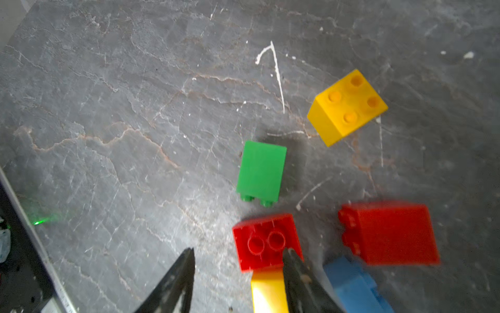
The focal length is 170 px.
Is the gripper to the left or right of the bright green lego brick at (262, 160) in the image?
left
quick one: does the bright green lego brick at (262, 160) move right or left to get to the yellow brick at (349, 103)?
right
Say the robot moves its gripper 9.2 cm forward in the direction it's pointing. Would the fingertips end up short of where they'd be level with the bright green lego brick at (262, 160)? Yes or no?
no
